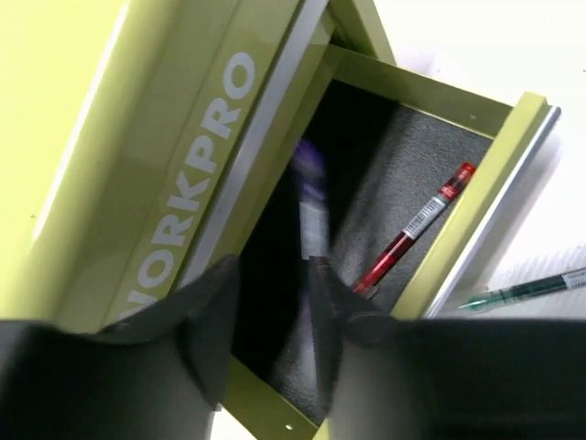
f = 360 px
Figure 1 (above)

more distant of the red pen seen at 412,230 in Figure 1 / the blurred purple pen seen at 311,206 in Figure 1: blurred purple pen
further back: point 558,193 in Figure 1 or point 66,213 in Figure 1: point 558,193 in Figure 1
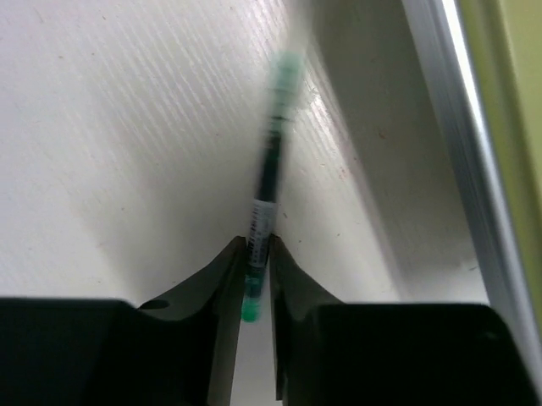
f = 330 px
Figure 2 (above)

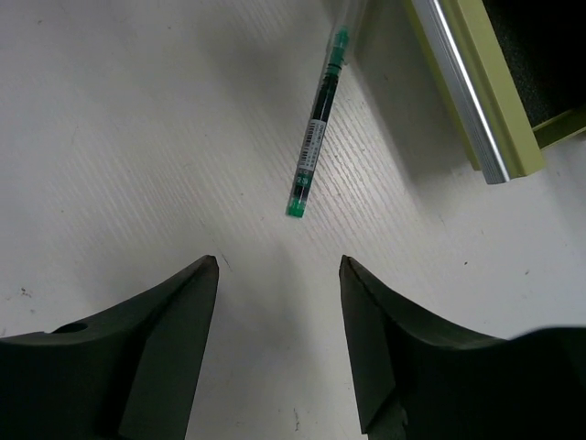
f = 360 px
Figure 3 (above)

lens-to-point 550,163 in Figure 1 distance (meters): 0.225
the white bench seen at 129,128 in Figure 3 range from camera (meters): 0.210
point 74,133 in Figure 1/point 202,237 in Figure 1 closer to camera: point 74,133 in Figure 1
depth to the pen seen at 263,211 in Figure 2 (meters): 0.139
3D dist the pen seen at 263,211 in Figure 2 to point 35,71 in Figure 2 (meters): 0.107
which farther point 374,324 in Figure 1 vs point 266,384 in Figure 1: point 266,384 in Figure 1
